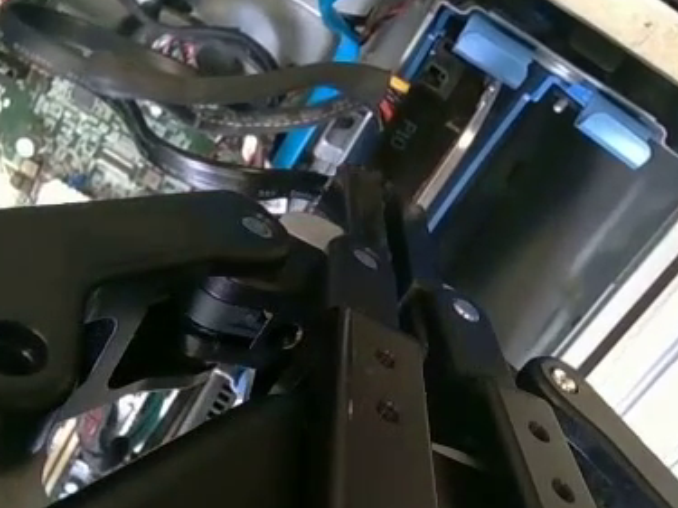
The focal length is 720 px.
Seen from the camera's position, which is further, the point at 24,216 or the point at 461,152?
the point at 461,152

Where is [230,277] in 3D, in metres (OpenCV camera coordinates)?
(-0.016, 0.003, 0.104)

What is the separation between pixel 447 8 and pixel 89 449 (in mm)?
231

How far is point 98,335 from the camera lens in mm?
91

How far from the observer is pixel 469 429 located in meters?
0.10

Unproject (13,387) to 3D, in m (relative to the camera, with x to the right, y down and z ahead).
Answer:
(-0.031, 0.013, 0.069)

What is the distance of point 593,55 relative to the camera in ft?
0.49

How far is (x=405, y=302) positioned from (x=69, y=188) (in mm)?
246

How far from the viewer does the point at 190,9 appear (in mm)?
297

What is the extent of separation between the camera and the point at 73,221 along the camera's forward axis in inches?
3.65

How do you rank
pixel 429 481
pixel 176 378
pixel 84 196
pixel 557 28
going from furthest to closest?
pixel 84 196 > pixel 557 28 > pixel 176 378 > pixel 429 481

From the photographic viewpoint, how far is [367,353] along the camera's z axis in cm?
9.3

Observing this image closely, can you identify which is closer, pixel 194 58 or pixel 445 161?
pixel 445 161

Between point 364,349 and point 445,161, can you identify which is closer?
point 364,349

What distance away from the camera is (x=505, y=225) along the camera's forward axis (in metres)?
0.27

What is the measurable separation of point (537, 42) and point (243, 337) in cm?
9.3

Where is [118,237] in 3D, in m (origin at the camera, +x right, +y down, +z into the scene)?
(-0.029, -0.002, 0.094)

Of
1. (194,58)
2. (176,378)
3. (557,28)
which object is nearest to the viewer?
(176,378)

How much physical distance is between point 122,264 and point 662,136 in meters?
0.12

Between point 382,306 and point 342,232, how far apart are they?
2.4 centimetres

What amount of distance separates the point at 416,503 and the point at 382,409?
1.4 centimetres

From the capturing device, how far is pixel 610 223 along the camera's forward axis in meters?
0.18

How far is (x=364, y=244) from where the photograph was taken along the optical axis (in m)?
0.12
